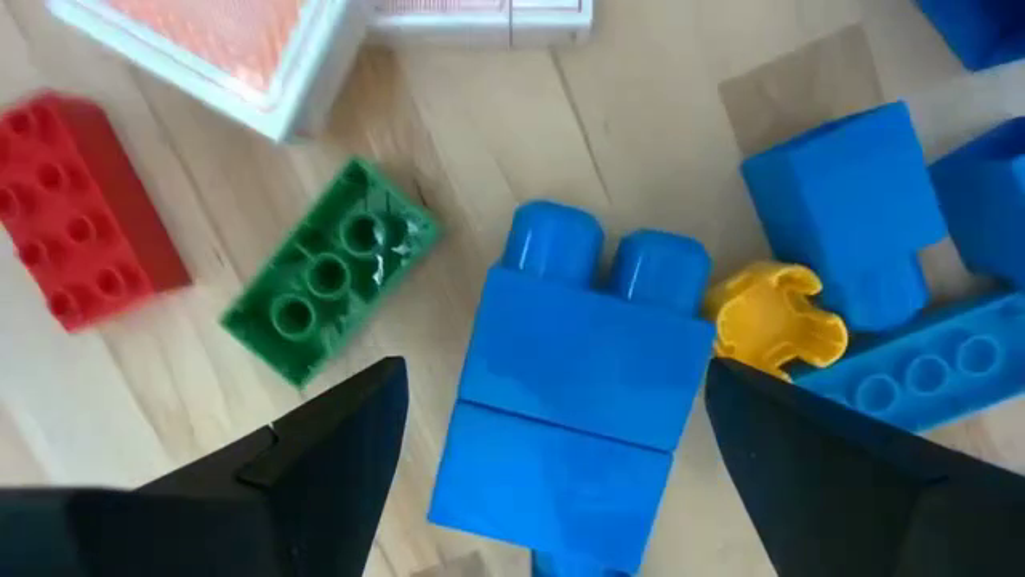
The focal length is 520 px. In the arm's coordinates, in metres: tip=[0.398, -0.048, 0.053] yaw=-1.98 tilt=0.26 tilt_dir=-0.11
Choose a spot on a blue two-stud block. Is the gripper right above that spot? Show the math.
Blue two-stud block: pixel (569, 385)
Going straight down, the gripper lands at: (562, 355)
Offset right in the image ≈ 0.002 m
Offset up in the image ≈ -0.009 m
Image right, in the arm's axes = (cos(yaw), sin(yaw)) = (cos(-1.98), sin(-1.98)) = (-0.398, -0.917)
Image up, in the arm's axes = (-sin(yaw), cos(yaw)) = (0.917, -0.398)
Move = offset right * image right + offset up * image up = 0.002 * (-0.398, -0.917) + (-0.009) * (0.917, -0.398) = (-0.009, 0.002) m
Target = tip + move = (0.398, -0.048) + (-0.009, 0.002) = (0.389, -0.046) m
Distance to move = sqrt((-0.009)^2 + 0.002^2) = 0.009 m
Lined up (within 0.02 m)? 0.009 < 0.02, so yes
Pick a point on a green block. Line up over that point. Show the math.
Green block: pixel (329, 273)
Going straight down, the gripper lands at: (562, 355)
Offset right in the image ≈ -0.069 m
Offset up in the image ≈ 0.020 m
Image right, in the arm's axes = (cos(yaw), sin(yaw)) = (cos(-1.98), sin(-1.98)) = (-0.398, -0.917)
Image up, in the arm's axes = (-sin(yaw), cos(yaw)) = (0.917, -0.398)
Move = offset right * image right + offset up * image up = -0.069 * (-0.398, -0.917) + 0.020 * (0.917, -0.398) = (0.046, 0.055) m
Target = tip + move = (0.398, -0.048) + (0.046, 0.055) = (0.444, 0.007) m
Distance to move = sqrt(0.046^2 + 0.055^2) = 0.072 m
Lined up before the move (within 0.02 m)? 0.072 >= 0.02, so no
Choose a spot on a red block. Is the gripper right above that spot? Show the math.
Red block: pixel (88, 210)
Going straight down, the gripper lands at: (562, 355)
Offset right in the image ≈ -0.138 m
Offset up in the image ≈ 0.040 m
Image right, in the arm's axes = (cos(yaw), sin(yaw)) = (cos(-1.98), sin(-1.98)) = (-0.398, -0.917)
Image up, in the arm's axes = (-sin(yaw), cos(yaw)) = (0.917, -0.398)
Move = offset right * image right + offset up * image up = -0.138 * (-0.398, -0.917) + 0.040 * (0.917, -0.398) = (0.092, 0.111) m
Target = tip + move = (0.398, -0.048) + (0.092, 0.111) = (0.490, 0.063) m
Distance to move = sqrt(0.092^2 + 0.111^2) = 0.144 m
Lined up (within 0.02 m)? 0.144 >= 0.02, so no
